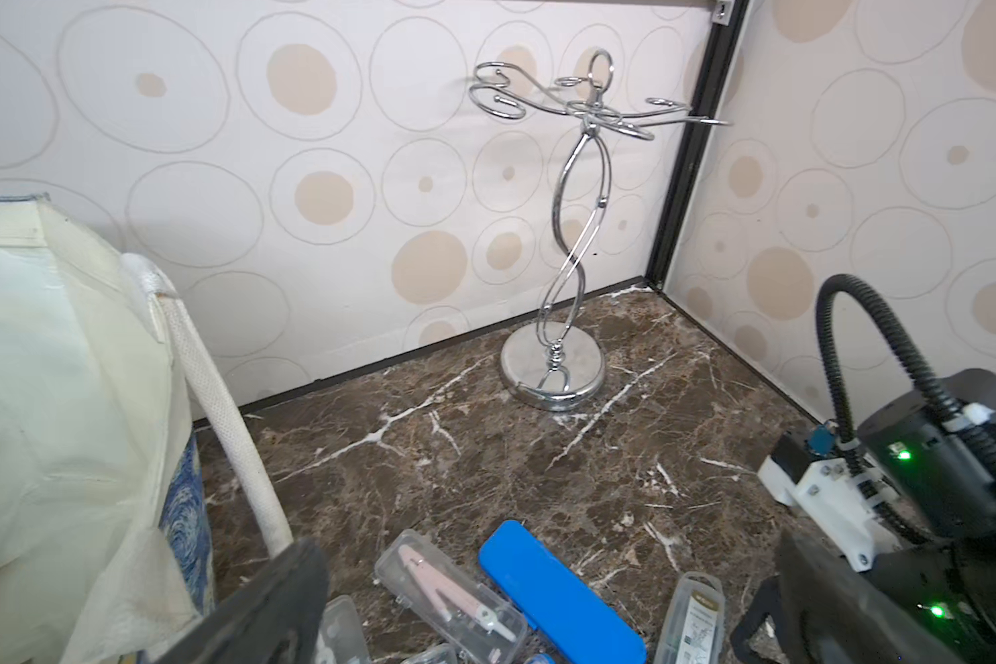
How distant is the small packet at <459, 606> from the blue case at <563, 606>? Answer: ~8.7 cm.
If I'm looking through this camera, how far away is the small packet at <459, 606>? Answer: ~38.0 cm.
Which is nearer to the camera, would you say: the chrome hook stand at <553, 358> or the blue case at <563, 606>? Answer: The blue case.
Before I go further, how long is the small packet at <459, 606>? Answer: ~13.8 cm.
